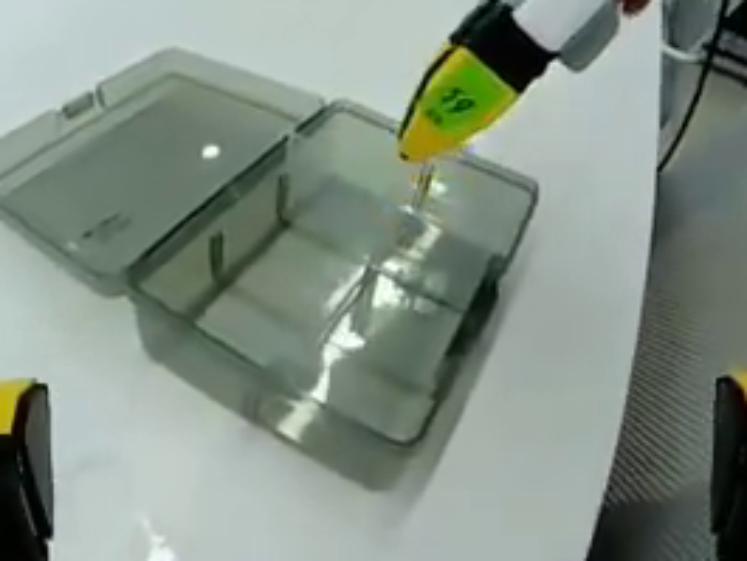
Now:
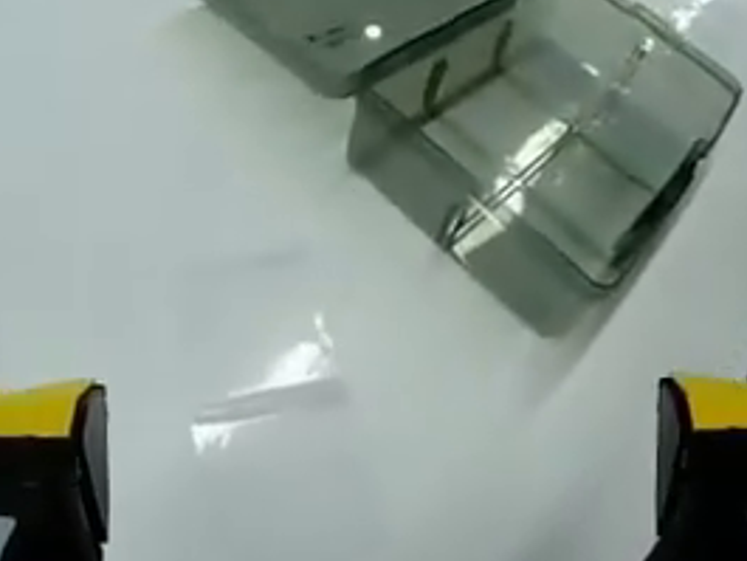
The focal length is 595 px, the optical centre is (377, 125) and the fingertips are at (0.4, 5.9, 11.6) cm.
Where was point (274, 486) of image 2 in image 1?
out of view
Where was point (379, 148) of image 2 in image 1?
[166, 340]
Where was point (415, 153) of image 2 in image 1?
[198, 345]
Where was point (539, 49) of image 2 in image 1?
[324, 190]
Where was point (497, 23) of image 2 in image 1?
[270, 181]
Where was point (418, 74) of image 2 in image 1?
[197, 252]
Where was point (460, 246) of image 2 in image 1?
[270, 419]
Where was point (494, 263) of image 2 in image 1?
[307, 431]
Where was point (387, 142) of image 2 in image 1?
[171, 335]
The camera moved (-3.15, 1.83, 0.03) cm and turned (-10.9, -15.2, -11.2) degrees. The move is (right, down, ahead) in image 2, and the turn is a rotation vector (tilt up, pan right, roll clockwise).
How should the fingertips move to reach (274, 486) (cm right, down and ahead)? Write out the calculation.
Match in image 1: out of view, so can't triangulate
Estimated depth ≈ 15.2 cm
Right of the camera ≈ -3.1 cm
Down from the camera ≈ 10.8 cm
Offset = (right, down, depth) - fingertips = (-3.1, 10.8, 15.2) - (0.4, 5.9, 11.6) = (-3.5, 4.9, 3.6) cm
Between the fingers? no
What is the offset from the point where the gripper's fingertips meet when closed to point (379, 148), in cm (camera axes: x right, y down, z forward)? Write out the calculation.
Match in image 1: (166, 340)
Lens distortion: too large to triangulate
Estimated depth ≈ 21.6 cm
Right of the camera = (x - centre x) × depth / focal length = (379 - 377) × 21.6 / 595 = 0.1 cm
Down from the camera = (y - centre y) × depth / focal length = (148 - 125) × 21.6 / 595 = 0.8 cm
Offset = (right, down, depth) - fingertips = (0.1, 0.8, 21.6) - (0.4, 5.9, 11.6) = (-0.3, -5.1, 10.0) cm
Between the fingers? no
